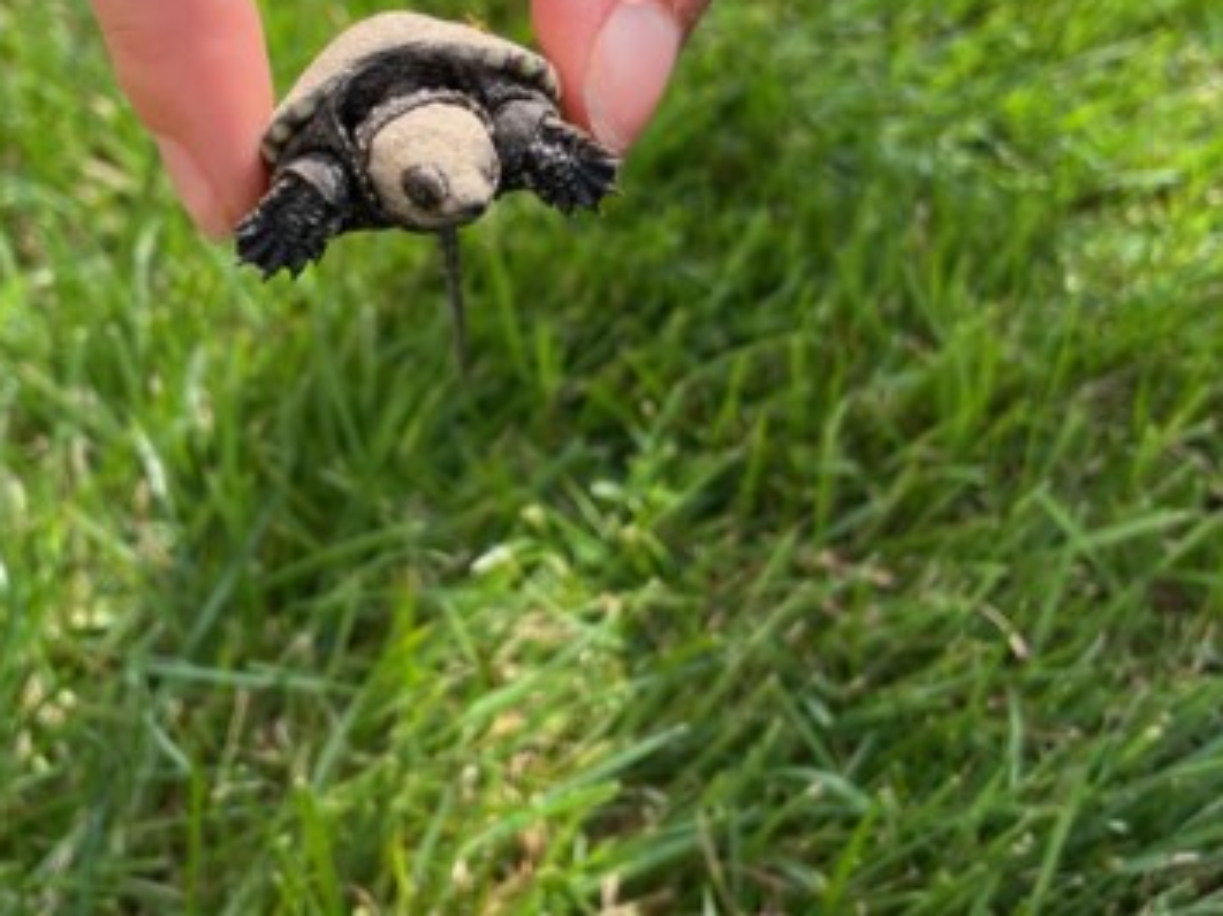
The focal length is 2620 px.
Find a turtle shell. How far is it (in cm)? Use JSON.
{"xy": [399, 70], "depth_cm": 24.4}
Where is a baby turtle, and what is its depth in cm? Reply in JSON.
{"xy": [416, 143], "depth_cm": 23.5}
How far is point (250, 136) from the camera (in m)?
0.249
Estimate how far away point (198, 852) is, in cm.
30.1
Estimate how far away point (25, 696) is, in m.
0.325
